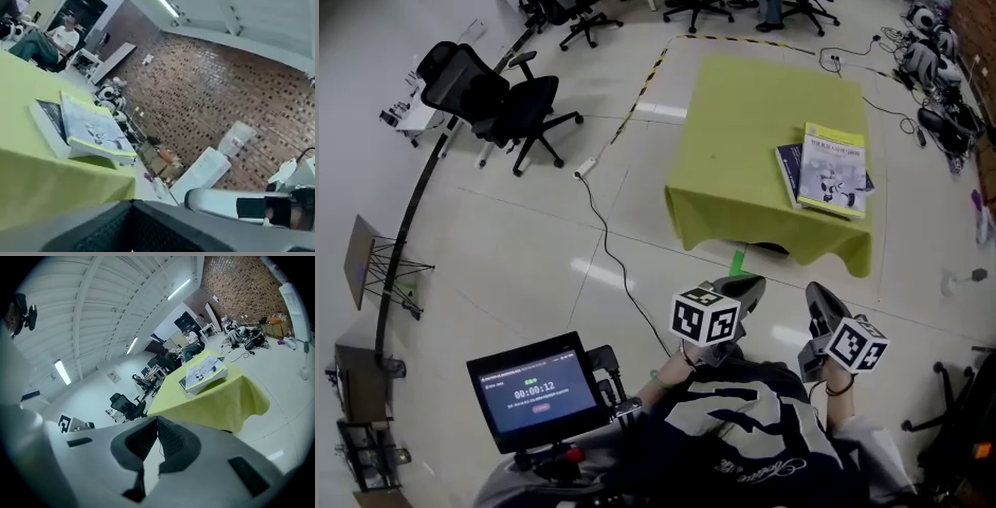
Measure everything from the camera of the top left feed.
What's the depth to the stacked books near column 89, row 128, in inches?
16.8 inches.

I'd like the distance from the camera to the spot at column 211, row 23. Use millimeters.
3543 millimeters.

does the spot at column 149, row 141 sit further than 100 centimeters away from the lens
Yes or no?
Yes.

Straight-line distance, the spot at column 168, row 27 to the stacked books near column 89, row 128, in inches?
189.8 inches.

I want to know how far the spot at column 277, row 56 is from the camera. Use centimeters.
239.7 centimeters.

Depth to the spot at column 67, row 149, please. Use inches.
12.9 inches.

